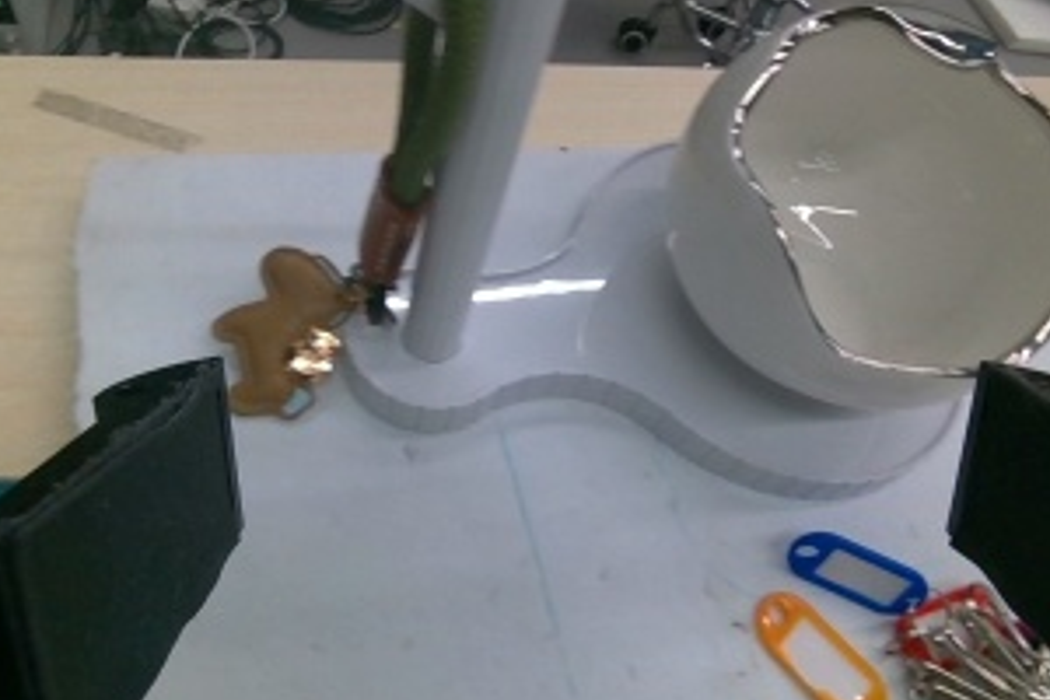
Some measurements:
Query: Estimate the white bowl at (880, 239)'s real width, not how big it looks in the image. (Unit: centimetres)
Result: 13.1 cm
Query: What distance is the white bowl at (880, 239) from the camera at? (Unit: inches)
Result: 11.7 in
